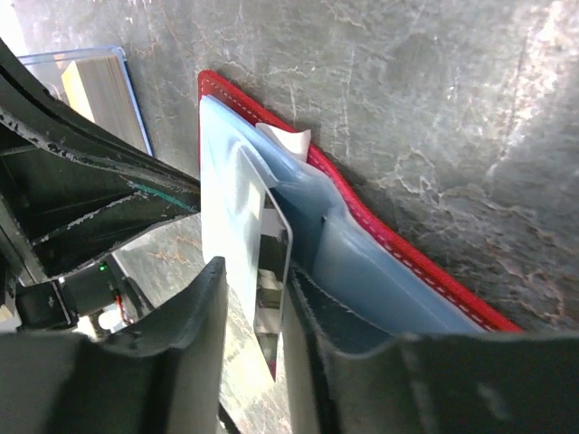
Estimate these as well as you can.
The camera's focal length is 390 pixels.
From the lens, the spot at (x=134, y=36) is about 20.0 cm away.
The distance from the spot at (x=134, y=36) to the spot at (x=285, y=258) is 15.6 cm.
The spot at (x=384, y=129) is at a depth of 9.8 cm.
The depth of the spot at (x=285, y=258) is 12.2 cm.
